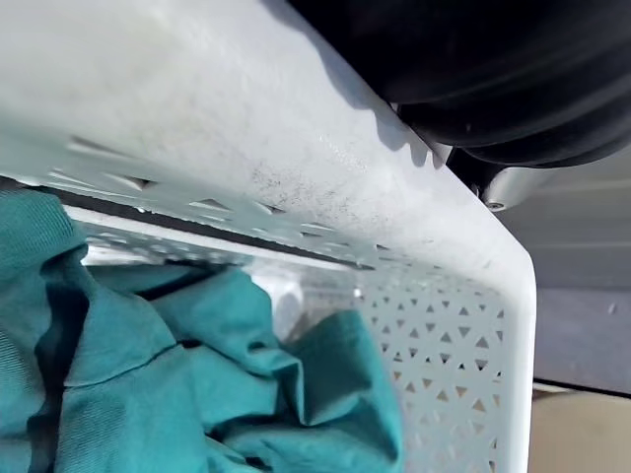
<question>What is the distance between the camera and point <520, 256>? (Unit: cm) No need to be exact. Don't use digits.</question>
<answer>twelve centimetres</answer>
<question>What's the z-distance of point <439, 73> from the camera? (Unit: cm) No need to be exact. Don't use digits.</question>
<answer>five centimetres</answer>
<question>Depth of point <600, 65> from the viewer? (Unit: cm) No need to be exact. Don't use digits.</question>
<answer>four centimetres</answer>
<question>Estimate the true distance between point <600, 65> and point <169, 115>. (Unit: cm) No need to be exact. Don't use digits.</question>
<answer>six centimetres</answer>
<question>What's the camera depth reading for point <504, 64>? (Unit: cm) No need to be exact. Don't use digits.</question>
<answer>four centimetres</answer>
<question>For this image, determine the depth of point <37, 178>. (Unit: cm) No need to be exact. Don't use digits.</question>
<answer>six centimetres</answer>
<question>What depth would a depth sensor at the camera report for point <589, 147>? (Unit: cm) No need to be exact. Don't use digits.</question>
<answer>six centimetres</answer>
